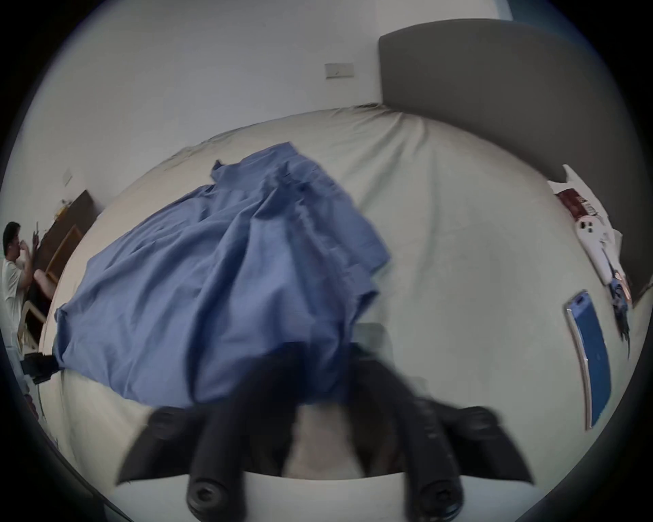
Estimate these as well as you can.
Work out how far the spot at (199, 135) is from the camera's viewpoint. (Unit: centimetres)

81.6

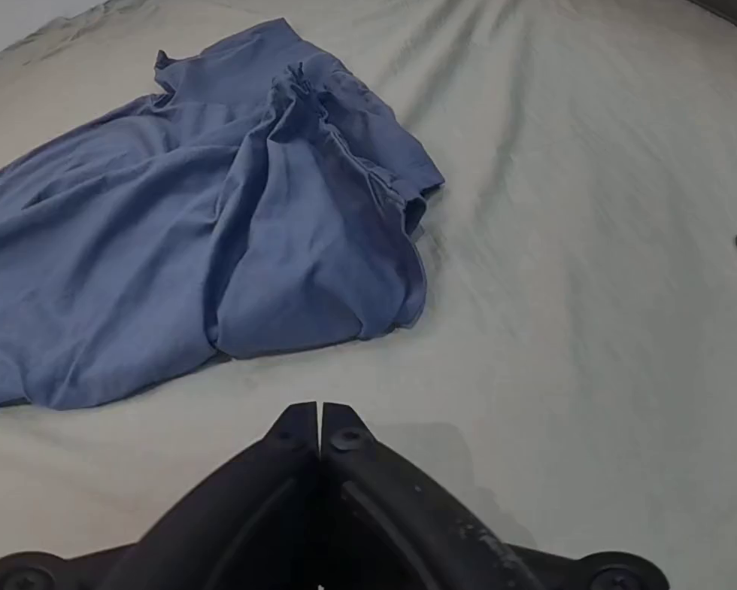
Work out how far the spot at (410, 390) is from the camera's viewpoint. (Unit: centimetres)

19.6

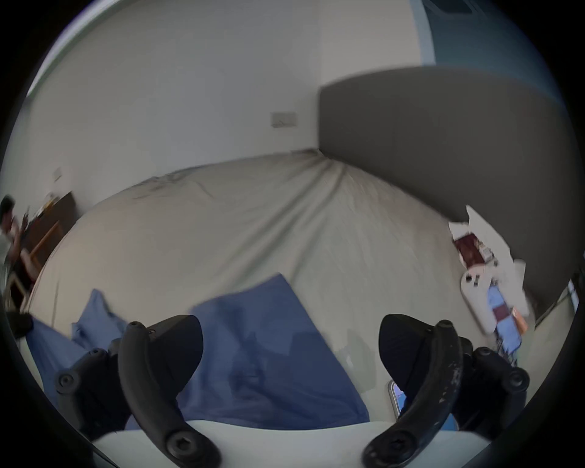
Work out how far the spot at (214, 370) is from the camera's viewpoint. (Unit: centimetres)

15.1

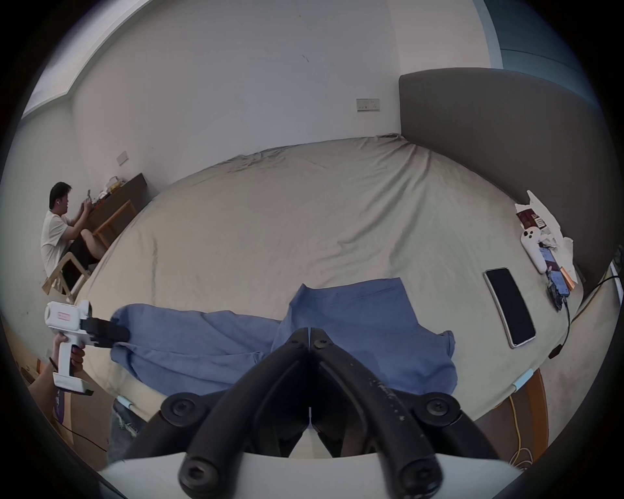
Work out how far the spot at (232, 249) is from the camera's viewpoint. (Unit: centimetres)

40.6

